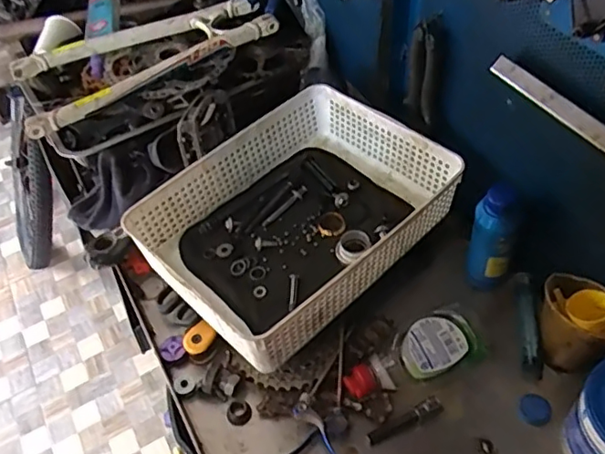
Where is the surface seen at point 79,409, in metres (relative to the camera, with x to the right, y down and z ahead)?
(-0.598, 0.491, 1.521)

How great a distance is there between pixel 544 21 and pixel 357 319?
14.42 inches

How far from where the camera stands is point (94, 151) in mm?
752

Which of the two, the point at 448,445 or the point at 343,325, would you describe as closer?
the point at 448,445

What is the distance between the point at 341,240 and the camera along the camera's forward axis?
0.67 meters

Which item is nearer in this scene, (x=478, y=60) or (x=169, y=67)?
(x=478, y=60)

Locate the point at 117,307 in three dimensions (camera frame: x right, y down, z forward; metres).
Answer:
(-0.559, 0.244, 1.705)

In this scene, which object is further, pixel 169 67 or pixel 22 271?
pixel 22 271

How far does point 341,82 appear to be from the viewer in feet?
2.81

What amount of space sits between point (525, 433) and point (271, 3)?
0.67 m

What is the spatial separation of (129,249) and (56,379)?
104.9cm

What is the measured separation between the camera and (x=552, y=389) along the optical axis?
60.0 centimetres

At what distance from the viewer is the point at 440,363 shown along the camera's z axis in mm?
591

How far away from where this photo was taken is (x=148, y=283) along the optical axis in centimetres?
73.0

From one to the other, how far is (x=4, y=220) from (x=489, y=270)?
5.964 feet

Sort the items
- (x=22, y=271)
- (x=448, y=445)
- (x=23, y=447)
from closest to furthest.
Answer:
(x=448, y=445) → (x=23, y=447) → (x=22, y=271)

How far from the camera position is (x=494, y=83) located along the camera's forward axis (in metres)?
0.58

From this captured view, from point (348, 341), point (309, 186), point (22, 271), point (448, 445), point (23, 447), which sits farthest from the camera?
point (22, 271)

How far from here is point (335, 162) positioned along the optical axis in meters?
0.77

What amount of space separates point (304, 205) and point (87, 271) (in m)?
1.28

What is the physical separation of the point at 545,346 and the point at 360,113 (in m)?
0.35

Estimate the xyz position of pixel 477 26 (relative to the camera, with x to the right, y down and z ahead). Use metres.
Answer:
(0.178, -0.204, 0.574)

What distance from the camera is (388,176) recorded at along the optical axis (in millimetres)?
746
